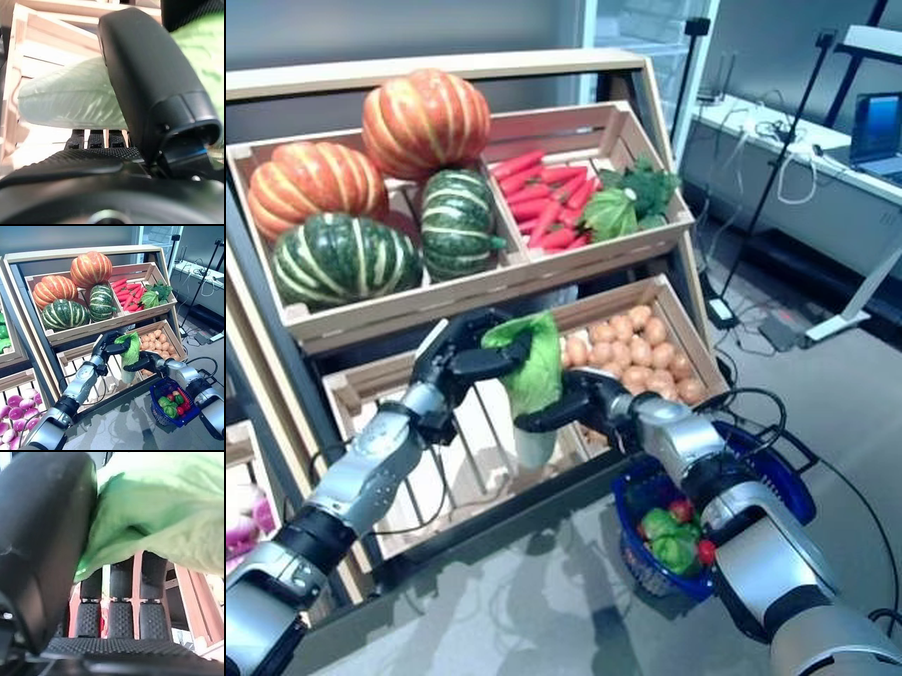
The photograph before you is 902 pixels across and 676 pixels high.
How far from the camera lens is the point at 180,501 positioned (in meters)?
0.09

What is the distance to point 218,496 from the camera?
0.306 feet

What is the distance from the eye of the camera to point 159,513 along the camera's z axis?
93 mm

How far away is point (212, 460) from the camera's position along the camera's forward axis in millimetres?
97
